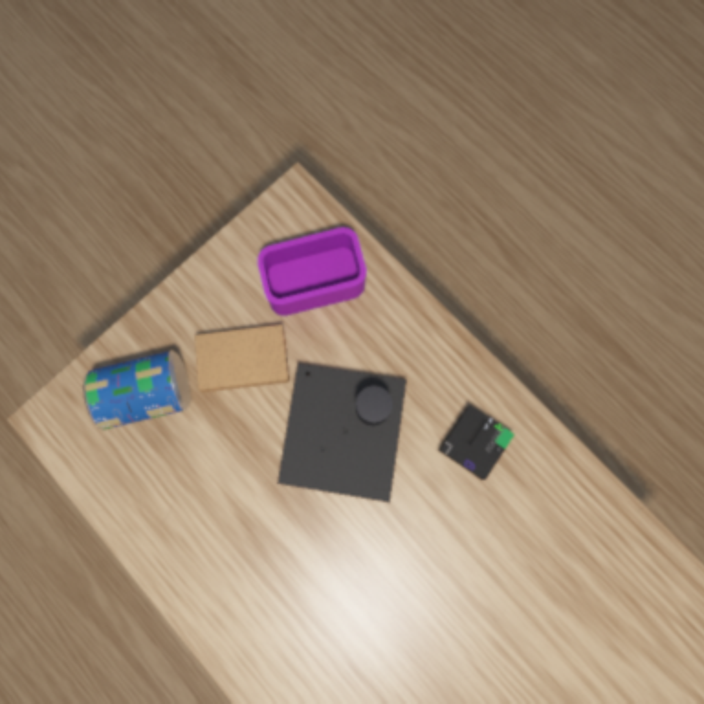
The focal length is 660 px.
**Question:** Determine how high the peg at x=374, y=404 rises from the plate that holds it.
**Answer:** about 5.2 centimetres

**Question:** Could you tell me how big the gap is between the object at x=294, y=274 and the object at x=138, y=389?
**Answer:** about 12.7 centimetres

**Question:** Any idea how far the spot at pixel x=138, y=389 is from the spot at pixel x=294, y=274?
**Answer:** about 24.2 centimetres

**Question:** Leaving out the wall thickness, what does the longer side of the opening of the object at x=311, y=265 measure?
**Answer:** about 11.0 centimetres

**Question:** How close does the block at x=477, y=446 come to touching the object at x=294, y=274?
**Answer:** about 18.9 centimetres

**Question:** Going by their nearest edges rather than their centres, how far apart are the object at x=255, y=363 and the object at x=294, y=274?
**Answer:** about 1.7 centimetres

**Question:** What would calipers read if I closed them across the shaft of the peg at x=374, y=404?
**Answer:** about 4.0 centimetres

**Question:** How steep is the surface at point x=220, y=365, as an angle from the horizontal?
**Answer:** about 0°

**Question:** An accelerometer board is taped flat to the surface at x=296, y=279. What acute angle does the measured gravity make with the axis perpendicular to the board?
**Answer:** about 0°

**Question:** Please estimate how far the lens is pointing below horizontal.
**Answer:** about 79°

